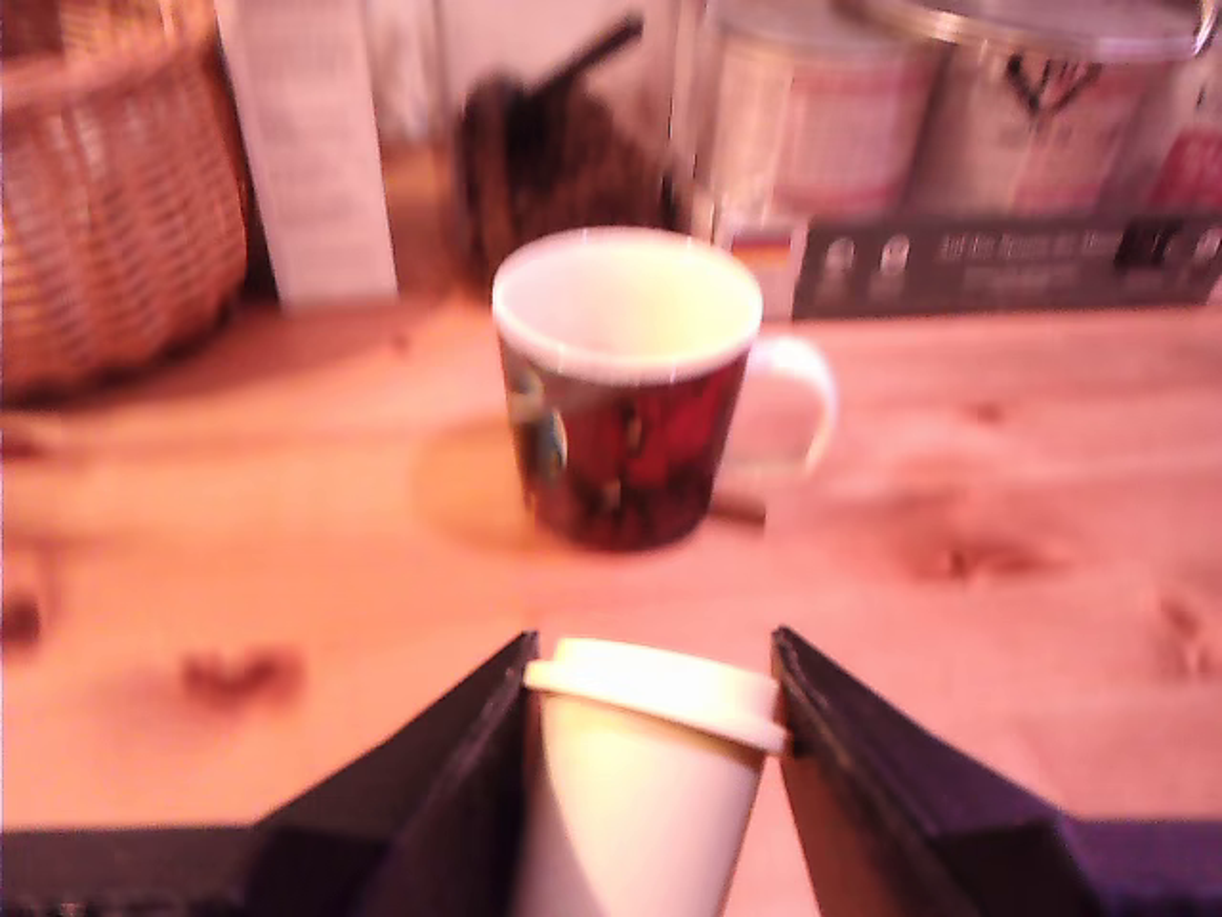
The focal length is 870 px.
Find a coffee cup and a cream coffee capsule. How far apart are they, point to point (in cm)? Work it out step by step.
Coffee cup: at (621, 411), depth ~ 24.6 cm
Cream coffee capsule: at (636, 810), depth ~ 9.2 cm
Offset in the image plane ~ 5.1 cm
Depth offset = 24.6 - 9.2 = 15.4 cm
Total distance = sqrt(offset in the image plane**2 + depth offset**2) = sqrt(5.1**2 + 15.4**2) = 16.2 cm
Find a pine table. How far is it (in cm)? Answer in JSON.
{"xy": [1070, 497], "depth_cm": 32.2}
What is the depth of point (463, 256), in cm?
41.1
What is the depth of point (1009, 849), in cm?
6.1
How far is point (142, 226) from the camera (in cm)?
31.2
